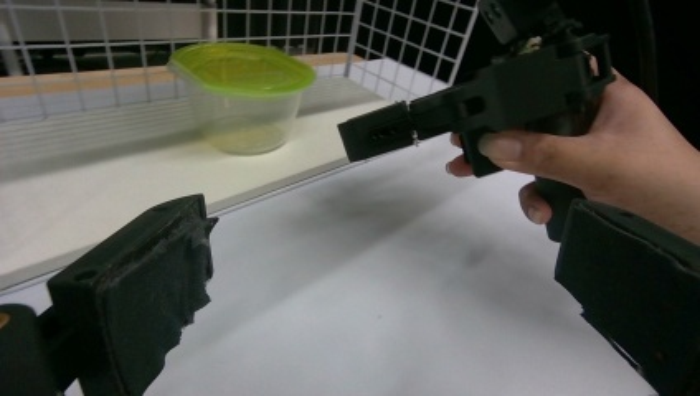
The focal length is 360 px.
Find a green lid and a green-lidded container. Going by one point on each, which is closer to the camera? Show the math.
Green lid: pixel (231, 68), depth ≈ 29.9 cm
Green-lidded container: pixel (253, 109), depth ≈ 26.5 cm
Depths: 26.5 < 29.9
Closer to the camera: green-lidded container
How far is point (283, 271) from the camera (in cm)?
22.6
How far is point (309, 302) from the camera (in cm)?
21.1
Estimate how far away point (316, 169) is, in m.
0.304
